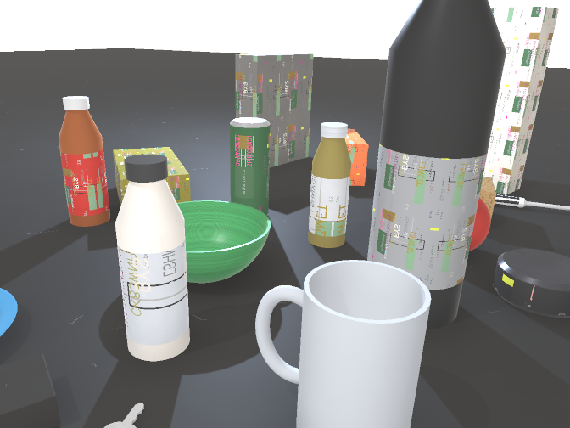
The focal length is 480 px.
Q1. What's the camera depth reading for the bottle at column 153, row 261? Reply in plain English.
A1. Roughly 0.340 meters from the viewpoint.

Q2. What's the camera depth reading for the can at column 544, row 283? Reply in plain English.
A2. Roughly 0.443 meters from the viewpoint.

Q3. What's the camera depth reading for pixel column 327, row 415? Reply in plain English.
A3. Roughly 0.276 meters from the viewpoint.

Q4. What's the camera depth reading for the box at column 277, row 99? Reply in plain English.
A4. Roughly 0.876 meters from the viewpoint.

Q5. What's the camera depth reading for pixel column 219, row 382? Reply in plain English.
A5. Roughly 0.351 meters from the viewpoint.

